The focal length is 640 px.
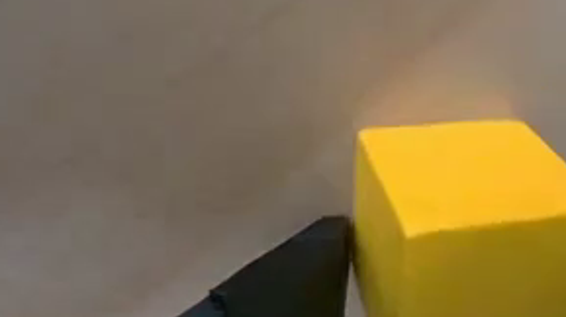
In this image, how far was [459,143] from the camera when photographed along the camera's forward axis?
0.317ft

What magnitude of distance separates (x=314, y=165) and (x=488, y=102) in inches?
1.22

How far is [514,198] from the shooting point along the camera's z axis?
0.266ft

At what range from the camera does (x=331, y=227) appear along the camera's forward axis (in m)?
0.10

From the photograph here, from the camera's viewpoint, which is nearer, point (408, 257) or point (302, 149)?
point (408, 257)

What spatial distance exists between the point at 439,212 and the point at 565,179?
2.2 centimetres

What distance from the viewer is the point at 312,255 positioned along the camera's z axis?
0.09 meters

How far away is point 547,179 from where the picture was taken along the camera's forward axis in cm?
8.6

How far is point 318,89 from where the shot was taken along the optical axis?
3.89 inches

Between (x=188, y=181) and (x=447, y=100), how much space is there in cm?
4.3

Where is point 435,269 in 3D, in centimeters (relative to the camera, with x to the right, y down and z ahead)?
(1.9, 1.4, 7.9)

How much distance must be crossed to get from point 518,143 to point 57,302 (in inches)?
3.07

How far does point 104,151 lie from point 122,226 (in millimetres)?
13

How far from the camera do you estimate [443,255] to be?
0.08 metres

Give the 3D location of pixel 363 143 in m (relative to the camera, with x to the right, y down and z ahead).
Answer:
(0.013, -0.002, 0.097)

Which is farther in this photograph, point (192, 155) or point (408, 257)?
point (192, 155)

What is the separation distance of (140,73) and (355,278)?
50 mm

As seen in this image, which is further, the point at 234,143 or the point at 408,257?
the point at 234,143

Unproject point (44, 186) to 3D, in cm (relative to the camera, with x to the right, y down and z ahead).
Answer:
(-3.4, 0.4, 10.2)

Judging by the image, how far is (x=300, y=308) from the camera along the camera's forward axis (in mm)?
77

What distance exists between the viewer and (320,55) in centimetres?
9.6
